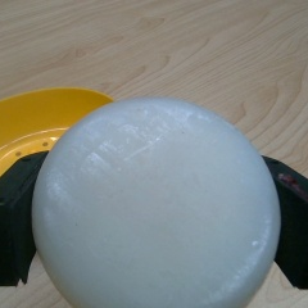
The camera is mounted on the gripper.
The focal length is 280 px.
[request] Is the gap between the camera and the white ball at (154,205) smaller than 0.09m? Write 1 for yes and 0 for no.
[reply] 1
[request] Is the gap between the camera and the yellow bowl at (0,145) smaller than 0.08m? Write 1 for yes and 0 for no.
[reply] 0
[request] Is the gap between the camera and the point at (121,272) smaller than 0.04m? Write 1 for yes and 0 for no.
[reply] 0
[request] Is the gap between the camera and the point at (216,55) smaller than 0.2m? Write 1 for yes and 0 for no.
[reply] 0
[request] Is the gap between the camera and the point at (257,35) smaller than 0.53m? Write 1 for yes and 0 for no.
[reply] 1
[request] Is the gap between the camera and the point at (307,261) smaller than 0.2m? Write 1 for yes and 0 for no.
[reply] 1
